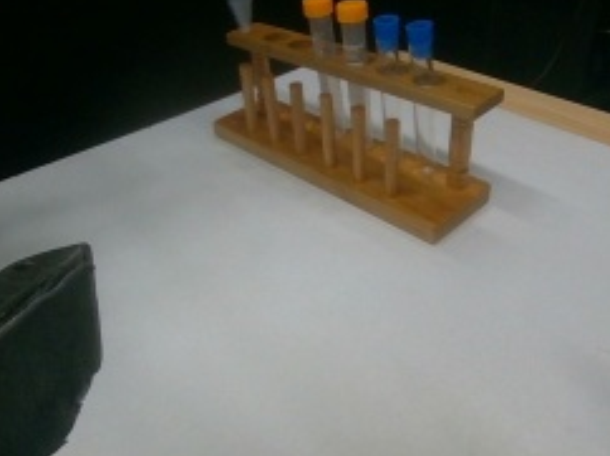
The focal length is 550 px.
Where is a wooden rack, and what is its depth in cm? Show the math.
Location: (422, 195)
Edge pixels: (336, 195), (374, 56)
Size in the image = sqrt((374 - 336)^2 + (195 - 56)^2) = 144 px
True size ≈ 10.2 cm
Depth = focal length * true size / size in the image = 550 * 10.2 / 144 = 39.0 cm
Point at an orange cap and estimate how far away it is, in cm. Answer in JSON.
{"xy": [318, 1], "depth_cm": 38.6}
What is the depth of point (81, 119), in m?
1.053
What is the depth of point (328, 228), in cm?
38.0
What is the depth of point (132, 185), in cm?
44.2
